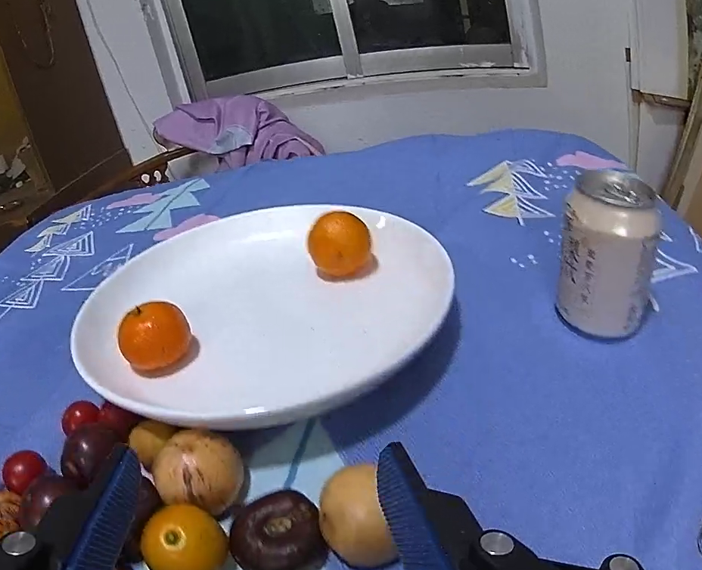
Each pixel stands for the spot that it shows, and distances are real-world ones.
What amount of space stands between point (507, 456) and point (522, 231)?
0.235 m

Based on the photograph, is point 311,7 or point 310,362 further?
point 311,7

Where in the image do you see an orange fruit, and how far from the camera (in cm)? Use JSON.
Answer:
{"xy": [183, 544], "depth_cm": 15.3}

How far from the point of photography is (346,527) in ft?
0.530

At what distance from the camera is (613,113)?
1229mm

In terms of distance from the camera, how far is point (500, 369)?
260 millimetres

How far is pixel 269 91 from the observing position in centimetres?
145.8

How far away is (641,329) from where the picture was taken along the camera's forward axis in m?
0.266

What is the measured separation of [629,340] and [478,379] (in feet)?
0.363

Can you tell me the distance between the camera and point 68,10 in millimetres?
1103

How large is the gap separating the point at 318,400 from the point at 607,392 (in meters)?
0.164

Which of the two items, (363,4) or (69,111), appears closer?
(69,111)

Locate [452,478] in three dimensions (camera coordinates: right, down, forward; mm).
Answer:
(51, 89, 203)

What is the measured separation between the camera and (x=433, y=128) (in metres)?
1.354

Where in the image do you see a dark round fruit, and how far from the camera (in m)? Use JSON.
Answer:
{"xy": [278, 533], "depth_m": 0.170}

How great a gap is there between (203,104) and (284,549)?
1201 millimetres

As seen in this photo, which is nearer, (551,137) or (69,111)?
(551,137)

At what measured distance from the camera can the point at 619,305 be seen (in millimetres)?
249

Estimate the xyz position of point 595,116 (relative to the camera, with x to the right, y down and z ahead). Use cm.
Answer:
(78.2, -53.0, 124.6)
